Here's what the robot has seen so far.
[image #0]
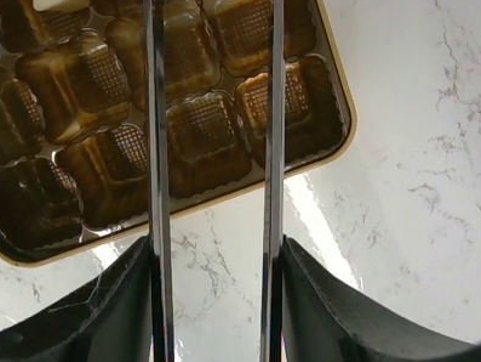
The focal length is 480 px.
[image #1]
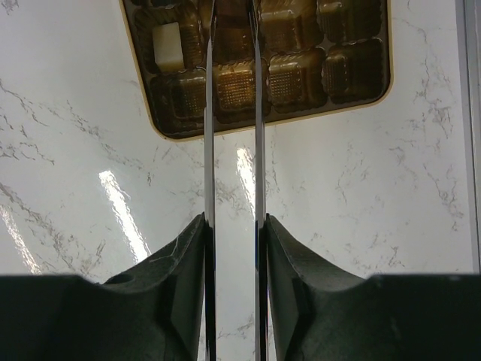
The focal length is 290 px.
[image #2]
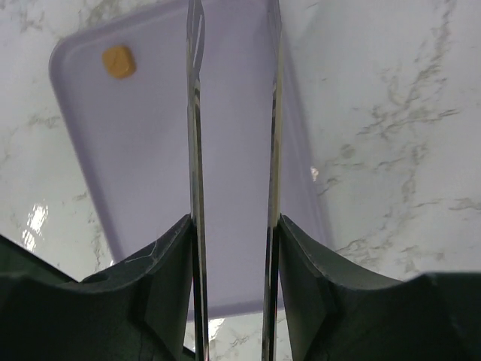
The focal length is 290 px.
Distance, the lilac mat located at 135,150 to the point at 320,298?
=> 26.4cm
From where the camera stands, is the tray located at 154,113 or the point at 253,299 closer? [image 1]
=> the tray located at 154,113
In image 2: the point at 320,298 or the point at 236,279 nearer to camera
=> the point at 320,298
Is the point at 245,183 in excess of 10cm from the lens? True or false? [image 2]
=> true
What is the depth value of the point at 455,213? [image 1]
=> 31.6cm
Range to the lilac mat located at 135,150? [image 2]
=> 29.5cm
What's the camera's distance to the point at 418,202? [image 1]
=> 30.8cm
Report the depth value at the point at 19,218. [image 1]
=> 27.0cm
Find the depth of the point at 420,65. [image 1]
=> 27.2cm
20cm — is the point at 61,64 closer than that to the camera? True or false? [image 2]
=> false
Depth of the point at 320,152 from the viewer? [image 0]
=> 21.6cm
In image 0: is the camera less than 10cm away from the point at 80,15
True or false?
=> false
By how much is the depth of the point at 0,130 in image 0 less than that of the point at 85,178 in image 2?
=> 6.5cm
